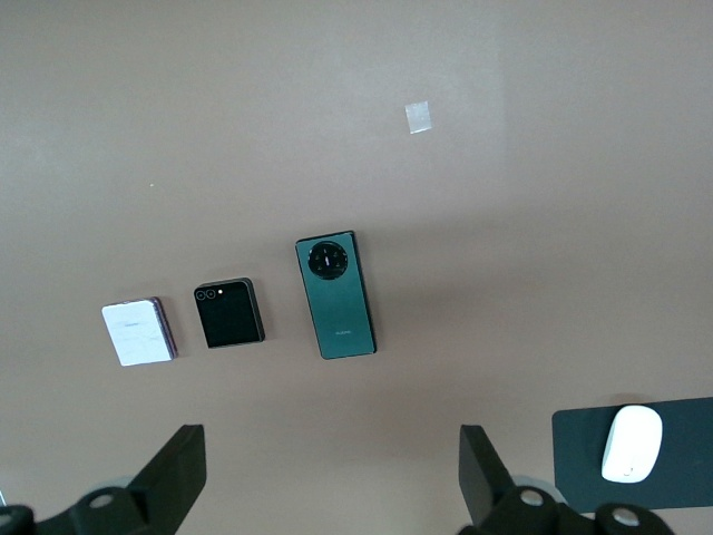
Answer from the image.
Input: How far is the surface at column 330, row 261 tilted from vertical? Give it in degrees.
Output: About 88°.
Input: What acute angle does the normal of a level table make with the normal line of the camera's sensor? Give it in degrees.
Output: About 16°.
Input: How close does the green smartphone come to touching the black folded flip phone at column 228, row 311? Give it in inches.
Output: About 2.5 inches.
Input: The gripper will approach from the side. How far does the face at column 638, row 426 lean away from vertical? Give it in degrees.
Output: About 81°.
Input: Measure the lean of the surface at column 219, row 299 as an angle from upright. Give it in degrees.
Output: About 89°.
